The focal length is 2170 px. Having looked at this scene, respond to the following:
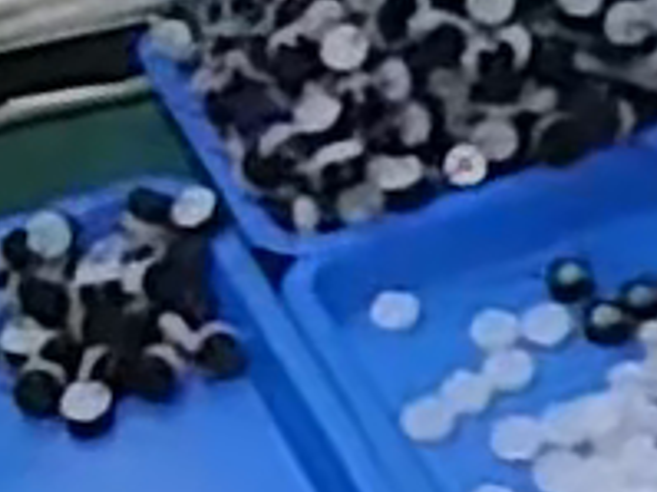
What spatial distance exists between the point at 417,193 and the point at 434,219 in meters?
0.01

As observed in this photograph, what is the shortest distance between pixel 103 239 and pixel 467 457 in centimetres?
20.5

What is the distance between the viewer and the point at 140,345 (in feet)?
3.04

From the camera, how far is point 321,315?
3.065ft

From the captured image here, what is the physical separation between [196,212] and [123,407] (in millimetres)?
104

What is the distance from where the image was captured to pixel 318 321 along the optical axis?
3.060 ft

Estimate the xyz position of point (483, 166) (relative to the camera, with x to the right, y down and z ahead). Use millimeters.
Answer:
(70, -36, 975)

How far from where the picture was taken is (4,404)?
3.025 ft

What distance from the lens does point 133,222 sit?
965mm

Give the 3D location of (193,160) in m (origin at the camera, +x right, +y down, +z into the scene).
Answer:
(-0.062, -0.039, 0.993)

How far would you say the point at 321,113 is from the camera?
3.208ft

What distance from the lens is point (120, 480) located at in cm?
88.2

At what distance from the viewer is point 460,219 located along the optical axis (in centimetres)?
96.5

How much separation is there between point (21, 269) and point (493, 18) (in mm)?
238

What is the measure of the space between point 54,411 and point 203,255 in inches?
3.82

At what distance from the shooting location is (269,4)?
41.15 inches

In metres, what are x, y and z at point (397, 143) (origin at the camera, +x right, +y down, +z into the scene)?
(0.031, -0.046, 0.972)

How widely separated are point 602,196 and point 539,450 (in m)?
0.16
